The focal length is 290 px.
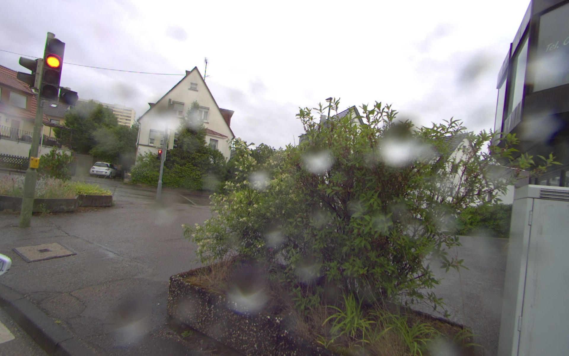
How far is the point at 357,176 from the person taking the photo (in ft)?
7.56

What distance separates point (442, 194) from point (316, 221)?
109cm

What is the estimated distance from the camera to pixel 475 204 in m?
2.12

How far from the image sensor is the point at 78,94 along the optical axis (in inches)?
224

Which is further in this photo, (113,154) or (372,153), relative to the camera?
(113,154)

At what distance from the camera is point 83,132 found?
3608 centimetres

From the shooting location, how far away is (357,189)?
2198 mm

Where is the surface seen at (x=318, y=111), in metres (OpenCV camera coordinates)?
(0.29, -0.62, 2.54)

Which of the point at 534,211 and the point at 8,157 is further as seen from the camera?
the point at 8,157

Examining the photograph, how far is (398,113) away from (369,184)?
565 millimetres

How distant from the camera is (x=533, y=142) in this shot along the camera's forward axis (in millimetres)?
8379

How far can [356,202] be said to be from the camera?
240 cm

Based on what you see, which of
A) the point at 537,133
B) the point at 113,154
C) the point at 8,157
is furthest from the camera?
the point at 113,154

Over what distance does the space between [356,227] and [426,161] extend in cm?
83

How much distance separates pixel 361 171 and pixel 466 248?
852 millimetres

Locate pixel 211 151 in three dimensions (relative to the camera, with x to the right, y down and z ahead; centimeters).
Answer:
(-648, -289, 2534)

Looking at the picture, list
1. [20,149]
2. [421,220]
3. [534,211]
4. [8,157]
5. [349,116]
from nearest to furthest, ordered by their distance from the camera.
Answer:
[534,211] → [421,220] → [349,116] → [8,157] → [20,149]

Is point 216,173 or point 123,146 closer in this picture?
point 216,173

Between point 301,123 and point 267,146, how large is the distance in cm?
3804

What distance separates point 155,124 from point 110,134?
9.18 metres

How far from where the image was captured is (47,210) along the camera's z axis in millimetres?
6617

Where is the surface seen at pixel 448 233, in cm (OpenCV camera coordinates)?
(125, 35, 224)

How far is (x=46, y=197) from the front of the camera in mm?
6789
